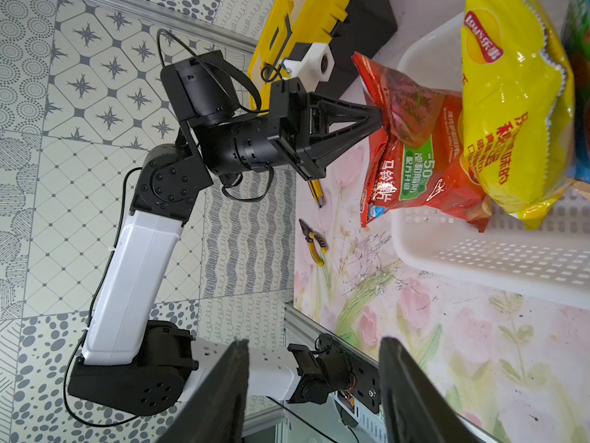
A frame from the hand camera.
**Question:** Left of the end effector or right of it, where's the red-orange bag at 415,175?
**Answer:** Right

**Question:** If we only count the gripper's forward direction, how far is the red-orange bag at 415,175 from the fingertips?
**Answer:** About 7.1 inches

